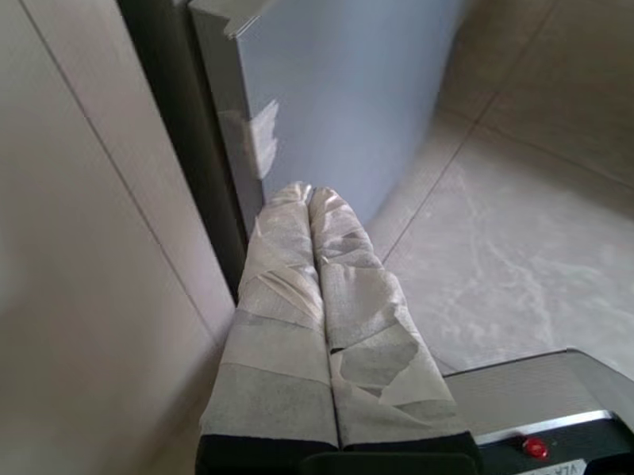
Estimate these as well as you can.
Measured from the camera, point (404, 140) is 104 cm away.
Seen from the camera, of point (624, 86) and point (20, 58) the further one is point (624, 86).
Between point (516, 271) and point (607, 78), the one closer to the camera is point (516, 271).
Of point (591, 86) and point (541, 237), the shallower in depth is point (541, 237).
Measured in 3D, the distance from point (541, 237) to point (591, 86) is 47 cm.
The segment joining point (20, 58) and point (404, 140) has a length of 82 cm.
